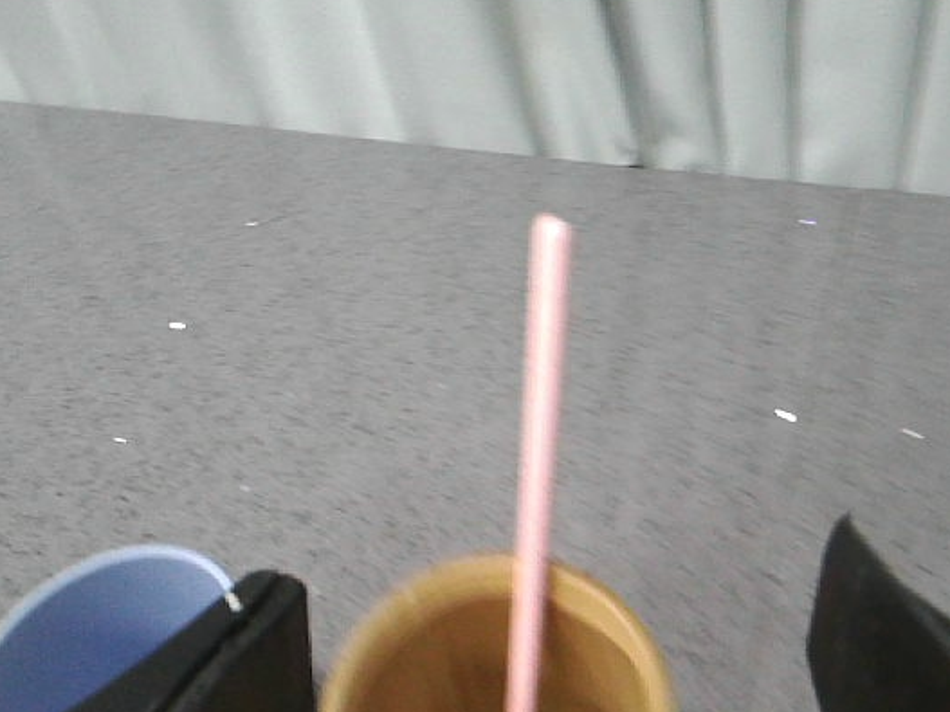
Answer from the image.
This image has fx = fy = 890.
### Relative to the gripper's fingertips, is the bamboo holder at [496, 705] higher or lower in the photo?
lower

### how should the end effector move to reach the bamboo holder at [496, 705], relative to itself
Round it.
2 cm to the left, 11 cm down, 12 cm forward

